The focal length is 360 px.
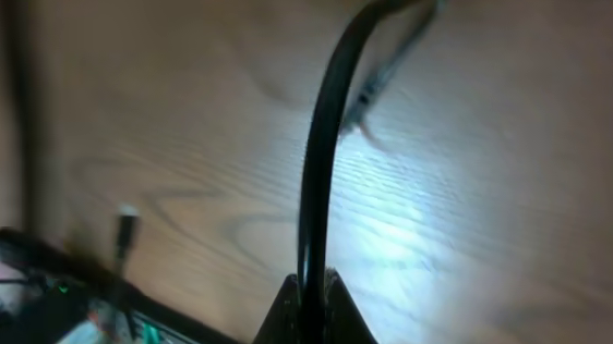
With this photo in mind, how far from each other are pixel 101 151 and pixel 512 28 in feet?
1.202

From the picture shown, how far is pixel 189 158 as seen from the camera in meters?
0.311

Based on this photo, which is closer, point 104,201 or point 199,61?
point 199,61

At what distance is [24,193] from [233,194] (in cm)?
35.9

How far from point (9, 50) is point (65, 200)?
0.177 metres

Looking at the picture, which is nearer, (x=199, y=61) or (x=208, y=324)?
(x=199, y=61)

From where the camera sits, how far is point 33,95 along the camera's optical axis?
0.371 metres

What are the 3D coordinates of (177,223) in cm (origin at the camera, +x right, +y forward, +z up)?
(-13.1, 35.7, -5.3)

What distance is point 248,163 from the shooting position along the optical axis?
28.6 centimetres

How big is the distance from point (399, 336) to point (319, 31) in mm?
248

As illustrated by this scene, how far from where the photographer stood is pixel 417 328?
11.12 inches

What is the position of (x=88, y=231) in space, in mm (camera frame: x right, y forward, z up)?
(-275, 441, -75)

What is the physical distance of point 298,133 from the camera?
25.4 centimetres

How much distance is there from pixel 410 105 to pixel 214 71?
5.68 inches

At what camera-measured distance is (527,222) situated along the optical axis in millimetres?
213

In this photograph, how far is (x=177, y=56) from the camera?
0.889ft

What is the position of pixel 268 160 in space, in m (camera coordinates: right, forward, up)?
(-0.029, 0.275, 0.009)

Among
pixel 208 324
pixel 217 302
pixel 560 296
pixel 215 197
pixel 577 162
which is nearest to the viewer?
pixel 577 162

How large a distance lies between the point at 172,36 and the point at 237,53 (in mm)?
58

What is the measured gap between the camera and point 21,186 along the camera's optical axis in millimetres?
467

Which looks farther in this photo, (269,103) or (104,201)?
(104,201)

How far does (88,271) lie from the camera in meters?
0.482

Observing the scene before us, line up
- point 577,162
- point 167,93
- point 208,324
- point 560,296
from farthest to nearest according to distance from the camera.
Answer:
point 208,324, point 167,93, point 560,296, point 577,162
